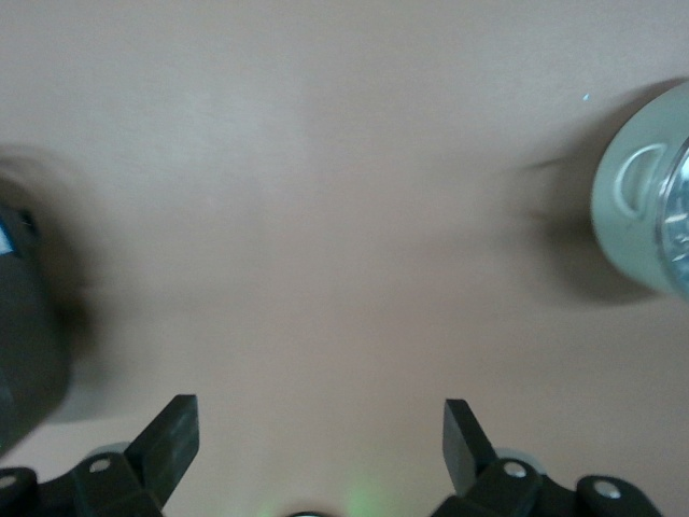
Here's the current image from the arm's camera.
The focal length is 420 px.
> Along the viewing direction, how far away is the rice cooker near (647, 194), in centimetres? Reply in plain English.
40.2 cm, roughly.
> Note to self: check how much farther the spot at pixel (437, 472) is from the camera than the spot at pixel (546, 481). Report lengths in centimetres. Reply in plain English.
Estimated 53.0 cm.
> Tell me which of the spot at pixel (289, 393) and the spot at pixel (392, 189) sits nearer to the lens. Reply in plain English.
Going with the spot at pixel (392, 189).
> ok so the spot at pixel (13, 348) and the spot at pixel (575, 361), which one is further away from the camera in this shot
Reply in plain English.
Farther: the spot at pixel (575, 361)
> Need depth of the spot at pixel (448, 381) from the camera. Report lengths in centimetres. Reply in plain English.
Around 59.3 cm.
